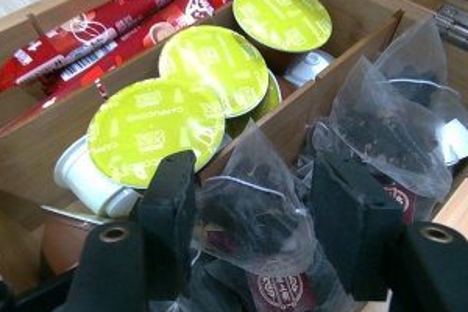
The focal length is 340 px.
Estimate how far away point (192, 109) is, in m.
0.133
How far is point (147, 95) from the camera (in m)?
0.135
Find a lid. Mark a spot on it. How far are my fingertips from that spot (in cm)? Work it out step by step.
Where the fingertips would meet: at (250, 173), depth ≈ 11.2 cm
Lid: at (159, 119), depth ≈ 12.9 cm
Ahead = object depth − fingertip depth = 12.9 − 11.2 = 1.7 cm
Right of the fingertips ≈ -3.3 cm
Down from the fingertips ≈ -2.0 cm
Total distance = √(ahead² + right² + down²) = √(1.7² + (-3.3)² + (-2.0)²) = 4.2 cm
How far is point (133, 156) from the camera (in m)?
0.121
